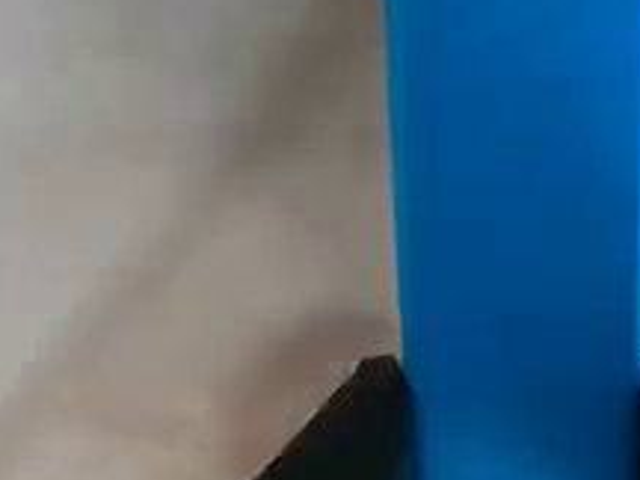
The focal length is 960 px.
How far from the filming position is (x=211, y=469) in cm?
14.5

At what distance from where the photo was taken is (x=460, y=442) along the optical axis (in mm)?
92

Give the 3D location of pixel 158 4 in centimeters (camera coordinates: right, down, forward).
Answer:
(-2.0, -3.0, 12.4)

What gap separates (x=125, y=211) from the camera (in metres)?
0.133

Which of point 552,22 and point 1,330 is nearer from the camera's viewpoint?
point 552,22

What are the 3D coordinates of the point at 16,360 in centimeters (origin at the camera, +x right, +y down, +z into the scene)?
(-4.2, 1.7, 14.0)

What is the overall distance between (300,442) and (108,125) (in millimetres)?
61

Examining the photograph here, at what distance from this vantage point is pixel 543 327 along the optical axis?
0.089 metres

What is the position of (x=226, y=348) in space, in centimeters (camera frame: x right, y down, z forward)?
(-1.3, 1.5, 13.8)

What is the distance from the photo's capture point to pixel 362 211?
13.2 cm

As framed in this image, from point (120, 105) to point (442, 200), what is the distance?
57 millimetres

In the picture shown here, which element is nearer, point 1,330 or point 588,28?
point 588,28

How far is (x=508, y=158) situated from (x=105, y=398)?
0.259ft

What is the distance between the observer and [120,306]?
5.38 inches

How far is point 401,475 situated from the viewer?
0.274 feet

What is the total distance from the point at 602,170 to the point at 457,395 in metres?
0.025

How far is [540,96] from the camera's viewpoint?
8.4 centimetres

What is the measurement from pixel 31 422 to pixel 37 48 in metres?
0.053

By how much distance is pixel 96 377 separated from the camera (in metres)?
0.140

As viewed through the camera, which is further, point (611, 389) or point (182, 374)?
point (182, 374)
